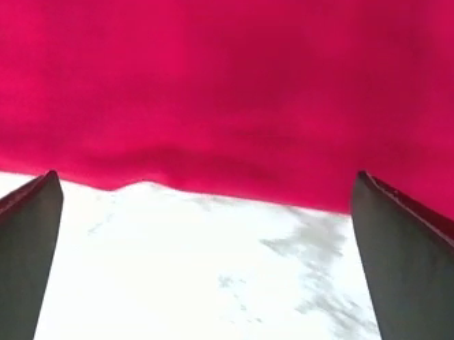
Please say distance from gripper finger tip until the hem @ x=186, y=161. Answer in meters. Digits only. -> 0.067
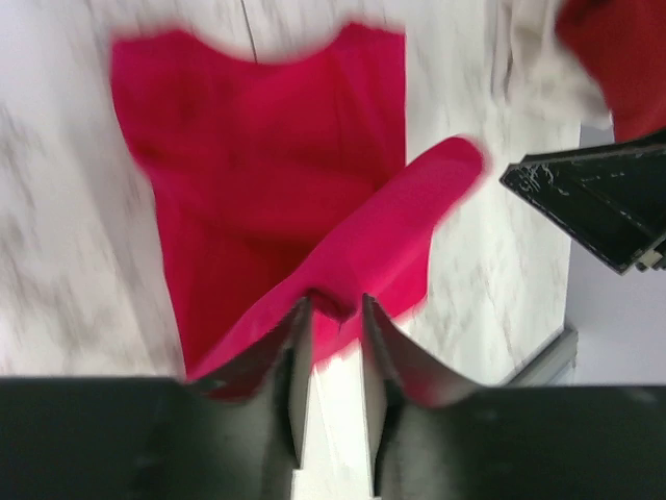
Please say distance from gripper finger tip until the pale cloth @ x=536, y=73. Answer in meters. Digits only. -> 0.411
